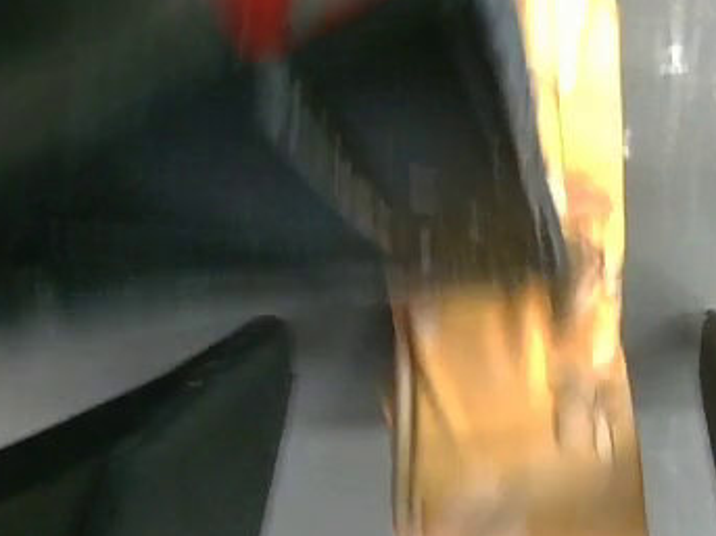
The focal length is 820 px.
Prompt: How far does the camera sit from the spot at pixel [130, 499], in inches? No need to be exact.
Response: 4 inches.

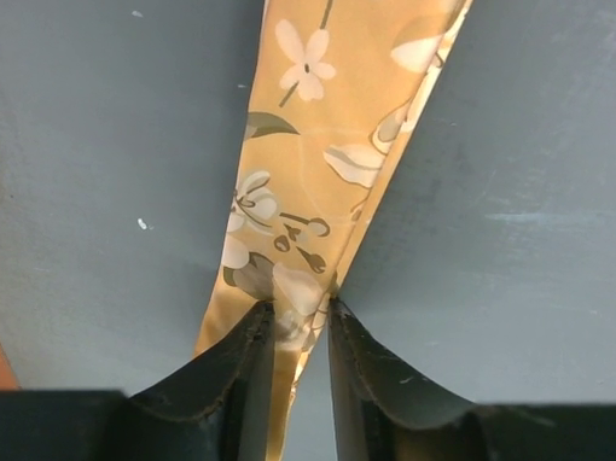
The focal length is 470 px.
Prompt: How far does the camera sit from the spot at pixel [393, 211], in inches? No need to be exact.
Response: 5 inches.

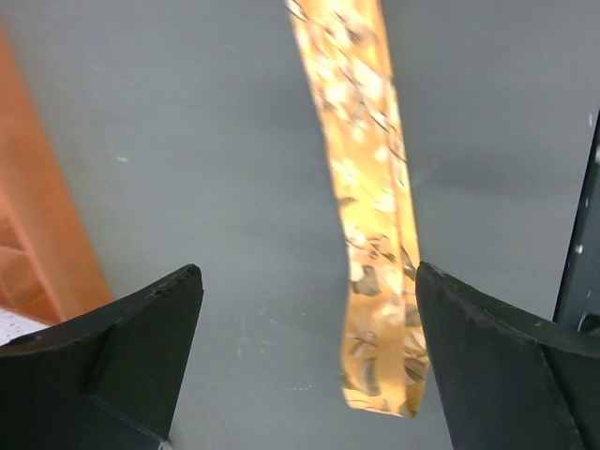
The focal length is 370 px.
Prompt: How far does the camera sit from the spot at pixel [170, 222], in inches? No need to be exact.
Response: 11 inches.

